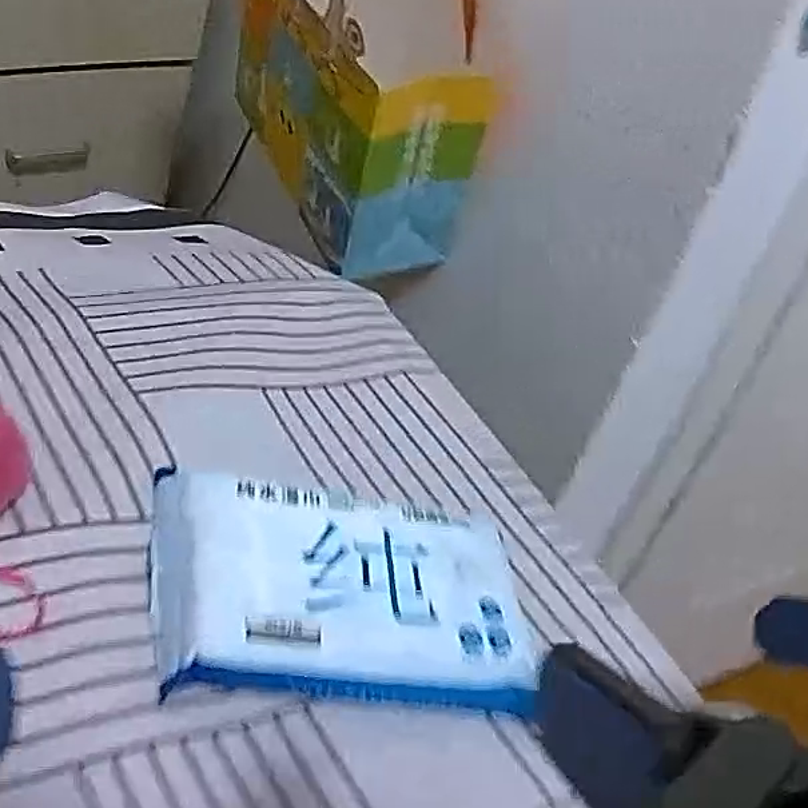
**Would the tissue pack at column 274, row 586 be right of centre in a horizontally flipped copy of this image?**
yes

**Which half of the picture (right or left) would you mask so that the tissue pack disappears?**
left

